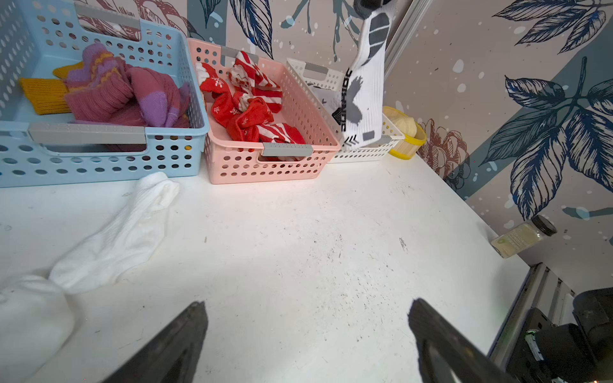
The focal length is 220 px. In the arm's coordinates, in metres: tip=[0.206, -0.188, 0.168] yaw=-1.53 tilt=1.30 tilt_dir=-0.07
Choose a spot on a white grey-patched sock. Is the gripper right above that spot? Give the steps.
White grey-patched sock: pixel (365, 83)
Where the gripper would land: (239, 370)
Error right in the picture ≈ 0.099 m
Error up in the picture ≈ 0.325 m
Picture right, in the arm's axes = (cos(yaw), sin(yaw)) = (cos(-1.53), sin(-1.53)) = (0.041, -0.999)
Picture up, in the arm's axes = (-sin(yaw), cos(yaw)) = (0.999, 0.041)
Move = error right × picture right + error up × picture up = 0.099 × (0.041, -0.999) + 0.325 × (0.999, 0.041) = (0.329, -0.086) m
New position = tip + move = (0.206, -0.188) + (0.329, -0.086) = (0.535, -0.274) m
Length of the move = √(0.329² + (-0.086)²) = 0.340 m
Lined up (within 0.02 m)? 0.340 ≥ 0.02, so no
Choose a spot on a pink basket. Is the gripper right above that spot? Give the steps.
Pink basket: pixel (265, 169)
Where the gripper would land: (239, 370)
Error right in the picture ≈ -0.016 m (measured parallel to the ground, though from here the point appears right of the landing spot)
Error up in the picture ≈ 0.226 m
Picture right, in the arm's axes = (cos(yaw), sin(yaw)) = (cos(-1.53), sin(-1.53)) = (0.041, -0.999)
Picture up, in the arm's axes = (-sin(yaw), cos(yaw)) = (0.999, 0.041)
Move = error right × picture right + error up × picture up = -0.016 × (0.041, -0.999) + 0.226 × (0.999, 0.041) = (0.225, 0.025) m
New position = tip + move = (0.206, -0.188) + (0.225, 0.025) = (0.431, -0.163) m
Length of the move = √(0.225² + 0.025²) = 0.226 m
Lined up (within 0.02 m)? 0.226 ≥ 0.02, so no
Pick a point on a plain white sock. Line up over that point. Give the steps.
Plain white sock: pixel (122, 235)
Where the gripper would land: (239, 370)
Error right in the picture ≈ -0.138 m
Error up in the picture ≈ 0.089 m
Picture right, in the arm's axes = (cos(yaw), sin(yaw)) = (cos(-1.53), sin(-1.53)) = (0.041, -0.999)
Picture up, in the arm's axes = (-sin(yaw), cos(yaw)) = (0.999, 0.041)
Move = error right × picture right + error up × picture up = -0.138 × (0.041, -0.999) + 0.089 × (0.999, 0.041) = (0.083, 0.142) m
New position = tip + move = (0.206, -0.188) + (0.083, 0.142) = (0.289, -0.046) m
Length of the move = √(0.083² + 0.142²) = 0.164 m
Lined up before moving (within 0.02 m)? 0.164 ≥ 0.02, so no
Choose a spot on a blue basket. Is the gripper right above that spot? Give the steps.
Blue basket: pixel (99, 162)
Where the gripper would land: (239, 370)
Error right in the picture ≈ -0.193 m
Error up in the picture ≈ 0.154 m
Picture right, in the arm's axes = (cos(yaw), sin(yaw)) = (cos(-1.53), sin(-1.53)) = (0.041, -0.999)
Picture up, in the arm's axes = (-sin(yaw), cos(yaw)) = (0.999, 0.041)
Move = error right × picture right + error up × picture up = -0.193 × (0.041, -0.999) + 0.154 × (0.999, 0.041) = (0.146, 0.199) m
New position = tip + move = (0.206, -0.188) + (0.146, 0.199) = (0.352, 0.011) m
Length of the move = √(0.146² + 0.199²) = 0.247 m
Lined up (within 0.02 m)? 0.247 ≥ 0.02, so no
